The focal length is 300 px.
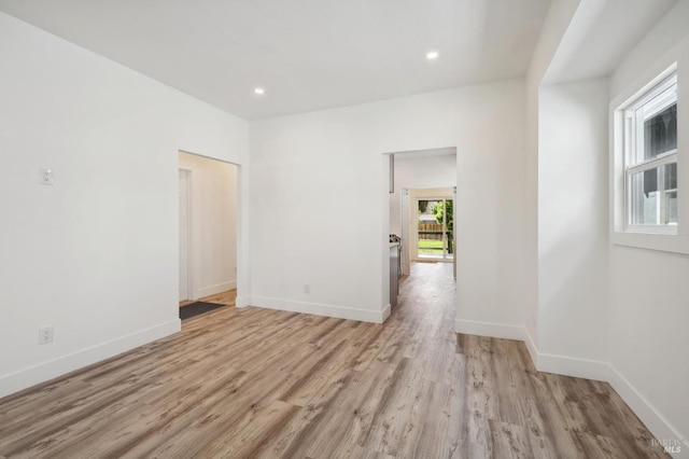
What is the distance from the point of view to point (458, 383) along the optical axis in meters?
2.37

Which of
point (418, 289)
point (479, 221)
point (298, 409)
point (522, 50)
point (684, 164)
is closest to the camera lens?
point (684, 164)

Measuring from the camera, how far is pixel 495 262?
3.34 metres

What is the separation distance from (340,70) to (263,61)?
2.56 feet

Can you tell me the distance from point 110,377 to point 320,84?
3.48 metres

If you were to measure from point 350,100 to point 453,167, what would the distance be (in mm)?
4906

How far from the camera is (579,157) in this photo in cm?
243

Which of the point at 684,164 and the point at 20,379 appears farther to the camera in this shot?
the point at 20,379

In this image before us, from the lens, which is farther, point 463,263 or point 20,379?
point 463,263

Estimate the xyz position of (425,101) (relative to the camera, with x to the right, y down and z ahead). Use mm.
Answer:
(984, -1544, 3598)

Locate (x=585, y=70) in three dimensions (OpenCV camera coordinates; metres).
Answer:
(1.83, -1.21, 2.26)

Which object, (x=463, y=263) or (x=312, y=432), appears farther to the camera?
(x=463, y=263)

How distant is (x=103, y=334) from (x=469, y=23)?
4235mm

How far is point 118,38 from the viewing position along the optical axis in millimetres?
2557

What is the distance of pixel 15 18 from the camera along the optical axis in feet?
7.54

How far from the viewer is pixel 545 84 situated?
2488 mm

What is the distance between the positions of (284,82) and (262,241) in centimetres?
230

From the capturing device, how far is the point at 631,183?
215 centimetres

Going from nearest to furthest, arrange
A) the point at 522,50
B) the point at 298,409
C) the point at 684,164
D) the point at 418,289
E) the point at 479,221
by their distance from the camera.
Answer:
the point at 684,164 < the point at 298,409 < the point at 522,50 < the point at 479,221 < the point at 418,289

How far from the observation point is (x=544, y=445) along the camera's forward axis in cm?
169

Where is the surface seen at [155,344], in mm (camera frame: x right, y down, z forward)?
(-2020, 1226, 3178)

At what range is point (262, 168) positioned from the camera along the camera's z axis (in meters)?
4.57

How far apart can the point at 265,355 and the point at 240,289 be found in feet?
6.34
